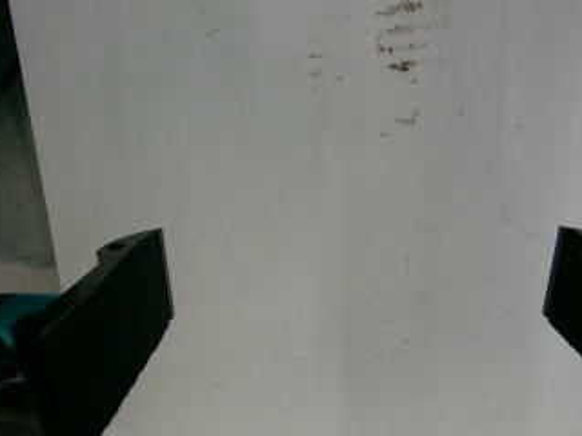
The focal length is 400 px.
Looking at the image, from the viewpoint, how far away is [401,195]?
255 millimetres

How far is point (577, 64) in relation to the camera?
0.236 meters

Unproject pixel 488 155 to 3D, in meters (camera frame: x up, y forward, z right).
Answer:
(0.041, 0.248, 0.128)

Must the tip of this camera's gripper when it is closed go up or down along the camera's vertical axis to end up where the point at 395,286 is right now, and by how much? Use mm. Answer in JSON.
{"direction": "down", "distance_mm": 40}

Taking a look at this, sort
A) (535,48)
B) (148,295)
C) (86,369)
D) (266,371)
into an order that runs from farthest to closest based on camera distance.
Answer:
(266,371) > (535,48) > (148,295) > (86,369)

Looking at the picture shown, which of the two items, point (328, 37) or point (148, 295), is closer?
point (148, 295)

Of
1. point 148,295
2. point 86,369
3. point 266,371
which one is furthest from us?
point 266,371

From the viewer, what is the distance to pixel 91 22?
249 millimetres

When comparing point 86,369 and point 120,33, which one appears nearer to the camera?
point 86,369

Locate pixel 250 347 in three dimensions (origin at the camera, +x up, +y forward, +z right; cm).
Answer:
(-9.1, 27.9, -2.8)

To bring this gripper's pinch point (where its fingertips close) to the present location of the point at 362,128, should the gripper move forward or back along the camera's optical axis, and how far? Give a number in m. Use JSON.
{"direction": "forward", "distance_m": 0.138}

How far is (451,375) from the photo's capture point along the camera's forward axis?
27.5cm

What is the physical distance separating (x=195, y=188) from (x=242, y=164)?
0.035 m

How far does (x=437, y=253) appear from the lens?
0.855 ft

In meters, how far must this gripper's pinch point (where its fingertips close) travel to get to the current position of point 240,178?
0.158

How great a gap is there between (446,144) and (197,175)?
16.2cm

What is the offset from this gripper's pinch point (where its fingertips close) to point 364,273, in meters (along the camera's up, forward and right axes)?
(-0.031, 0.154, 0.035)

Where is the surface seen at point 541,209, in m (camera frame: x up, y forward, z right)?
(0.005, 0.252, 0.166)

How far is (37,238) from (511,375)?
16.39 inches

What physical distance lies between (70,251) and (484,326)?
28.8 cm

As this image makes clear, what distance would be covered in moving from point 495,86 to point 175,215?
0.727ft

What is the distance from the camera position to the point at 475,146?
0.813ft

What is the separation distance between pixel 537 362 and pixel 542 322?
0.030m

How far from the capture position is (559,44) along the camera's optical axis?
23.5 centimetres

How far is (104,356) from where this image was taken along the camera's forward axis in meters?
0.075

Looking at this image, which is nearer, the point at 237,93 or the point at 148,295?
the point at 148,295

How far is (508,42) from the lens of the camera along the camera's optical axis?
0.775ft
